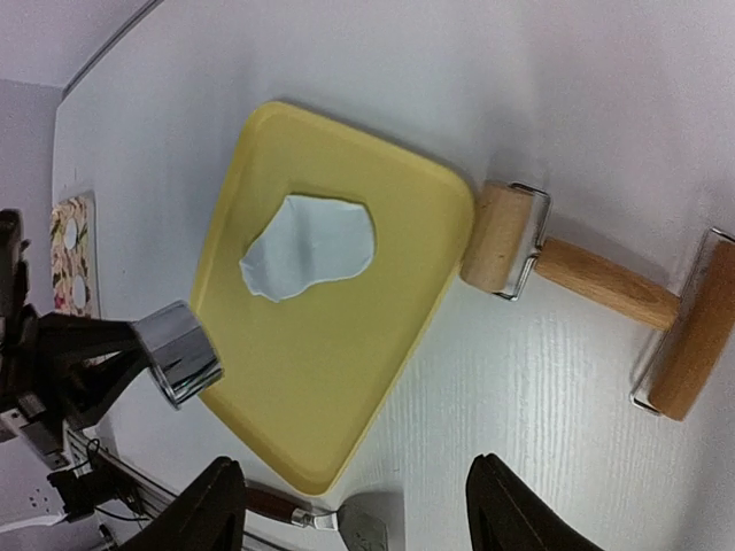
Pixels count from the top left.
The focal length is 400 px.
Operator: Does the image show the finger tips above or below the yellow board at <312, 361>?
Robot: In the image, the finger tips are below the yellow board at <312, 361>.
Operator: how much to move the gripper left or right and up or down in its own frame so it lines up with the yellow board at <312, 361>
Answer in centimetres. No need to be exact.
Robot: Move the gripper 4 centimetres to the left and 12 centimetres down.
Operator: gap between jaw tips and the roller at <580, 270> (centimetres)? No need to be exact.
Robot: About 16 centimetres from the roller at <580, 270>.
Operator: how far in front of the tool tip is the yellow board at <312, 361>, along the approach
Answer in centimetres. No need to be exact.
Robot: The yellow board at <312, 361>: 19 centimetres.
